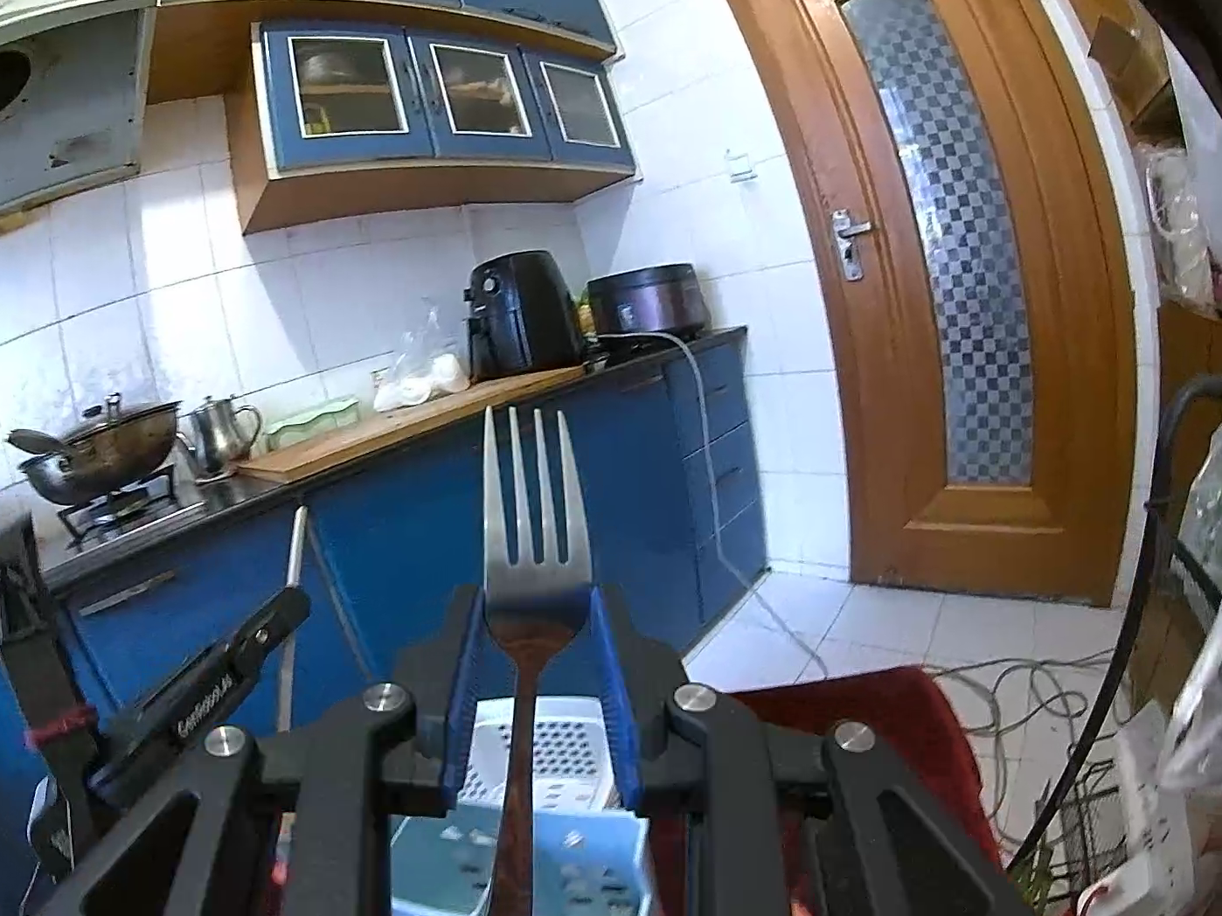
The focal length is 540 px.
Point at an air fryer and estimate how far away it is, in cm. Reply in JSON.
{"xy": [521, 315], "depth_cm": 115.5}
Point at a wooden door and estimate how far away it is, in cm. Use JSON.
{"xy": [962, 249], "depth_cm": 87.7}
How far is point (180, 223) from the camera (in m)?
0.94
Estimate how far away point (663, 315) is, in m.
1.33
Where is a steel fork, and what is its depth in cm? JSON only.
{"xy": [538, 593], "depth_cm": 12.7}
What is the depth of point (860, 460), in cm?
125.0
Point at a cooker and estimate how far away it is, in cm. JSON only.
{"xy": [648, 297], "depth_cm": 132.7}
